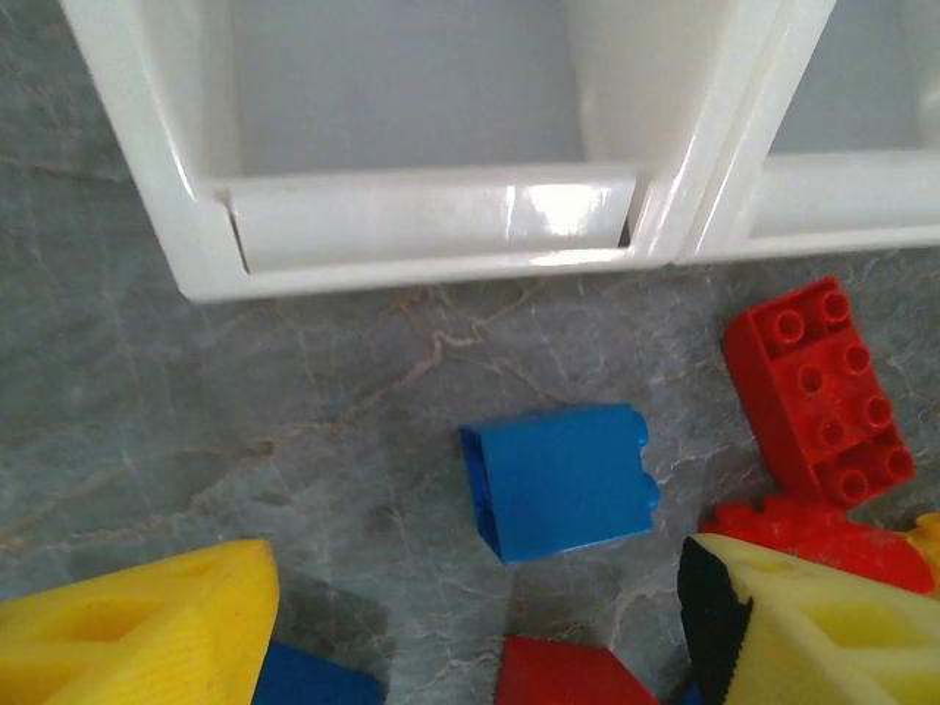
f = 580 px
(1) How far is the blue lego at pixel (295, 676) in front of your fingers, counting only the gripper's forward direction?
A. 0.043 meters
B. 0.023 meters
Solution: B. 0.023 meters
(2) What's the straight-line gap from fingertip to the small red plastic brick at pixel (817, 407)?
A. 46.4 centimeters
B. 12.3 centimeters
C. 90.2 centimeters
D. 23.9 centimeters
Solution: B. 12.3 centimeters
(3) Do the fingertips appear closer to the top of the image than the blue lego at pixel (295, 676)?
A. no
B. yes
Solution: B. yes
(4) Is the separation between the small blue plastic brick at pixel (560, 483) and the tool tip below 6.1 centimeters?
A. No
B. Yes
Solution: B. Yes
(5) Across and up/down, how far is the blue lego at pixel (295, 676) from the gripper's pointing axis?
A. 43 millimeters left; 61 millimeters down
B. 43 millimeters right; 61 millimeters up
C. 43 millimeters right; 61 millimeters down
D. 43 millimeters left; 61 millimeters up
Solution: A. 43 millimeters left; 61 millimeters down
